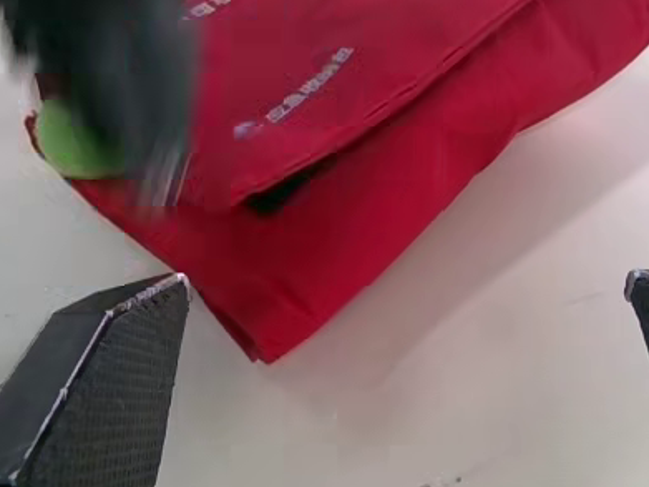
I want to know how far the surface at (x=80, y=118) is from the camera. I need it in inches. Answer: About 5.6 in
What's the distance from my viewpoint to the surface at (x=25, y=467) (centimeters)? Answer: About 5.7 cm
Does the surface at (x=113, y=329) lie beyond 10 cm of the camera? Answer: No
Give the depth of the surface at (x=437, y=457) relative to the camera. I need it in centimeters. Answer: About 15.4 cm
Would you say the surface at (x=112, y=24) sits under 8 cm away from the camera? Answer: No
